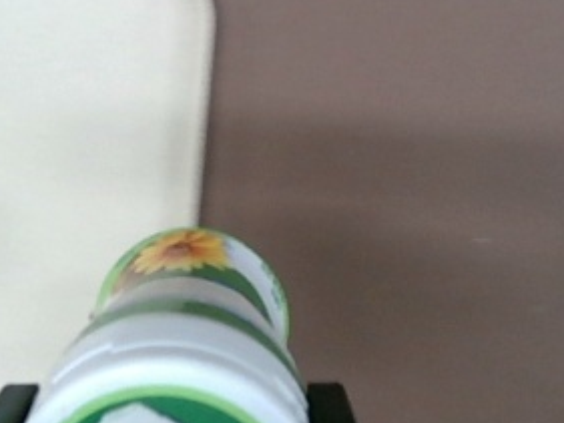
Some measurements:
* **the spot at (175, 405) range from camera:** 5in
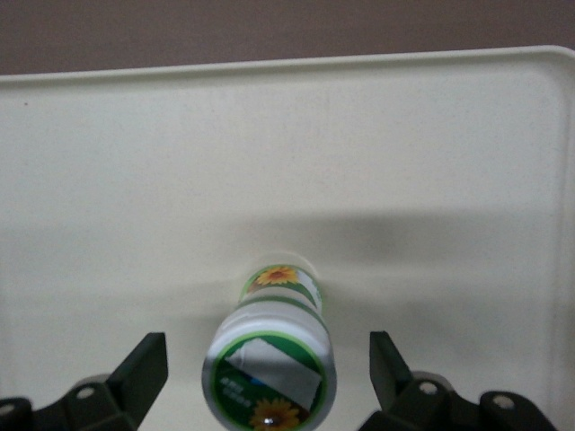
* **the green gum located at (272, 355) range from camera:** 5in
